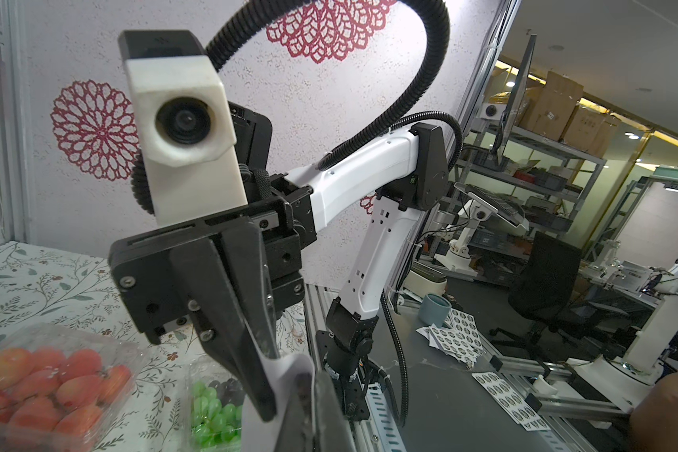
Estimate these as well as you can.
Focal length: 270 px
How close are the fingertips to the green-and-black grape box seen at <213, 411>, distance-wise?
1) 334 mm
2) 183 mm

1

